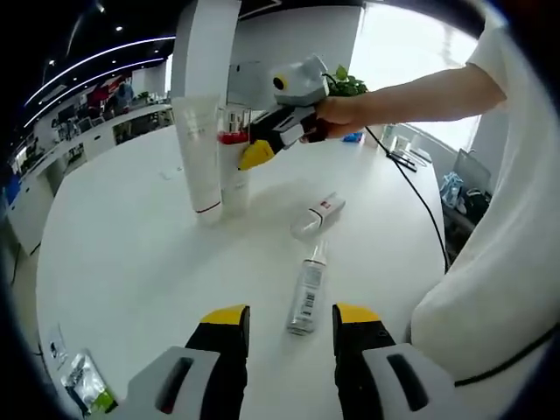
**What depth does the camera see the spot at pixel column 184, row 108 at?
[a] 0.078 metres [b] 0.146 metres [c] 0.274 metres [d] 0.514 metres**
b

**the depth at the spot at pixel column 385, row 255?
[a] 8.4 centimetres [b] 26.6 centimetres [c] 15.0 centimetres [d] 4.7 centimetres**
b

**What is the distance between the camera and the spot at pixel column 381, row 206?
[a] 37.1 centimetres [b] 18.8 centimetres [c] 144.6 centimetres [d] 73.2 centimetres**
a

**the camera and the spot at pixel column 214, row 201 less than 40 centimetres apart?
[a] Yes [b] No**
a

